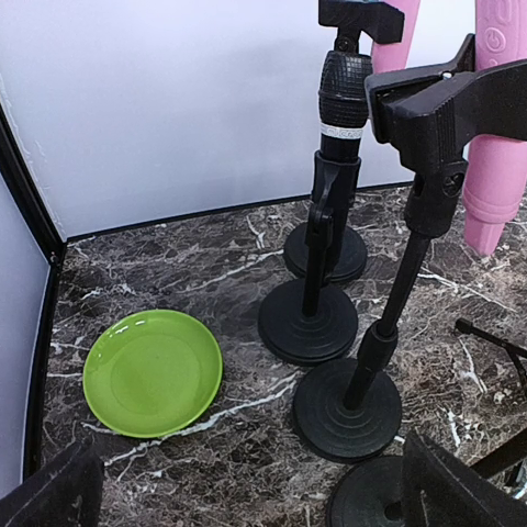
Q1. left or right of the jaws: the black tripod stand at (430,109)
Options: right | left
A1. right

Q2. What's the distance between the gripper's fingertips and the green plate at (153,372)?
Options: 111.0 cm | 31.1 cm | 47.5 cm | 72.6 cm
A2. 31.1 cm

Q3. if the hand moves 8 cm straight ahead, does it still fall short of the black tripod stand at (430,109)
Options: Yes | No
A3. No

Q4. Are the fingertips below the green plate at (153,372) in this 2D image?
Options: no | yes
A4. yes

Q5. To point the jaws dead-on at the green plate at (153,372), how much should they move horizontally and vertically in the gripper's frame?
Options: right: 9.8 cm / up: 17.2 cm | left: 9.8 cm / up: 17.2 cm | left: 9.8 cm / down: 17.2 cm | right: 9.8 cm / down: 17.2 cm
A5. left: 9.8 cm / down: 17.2 cm

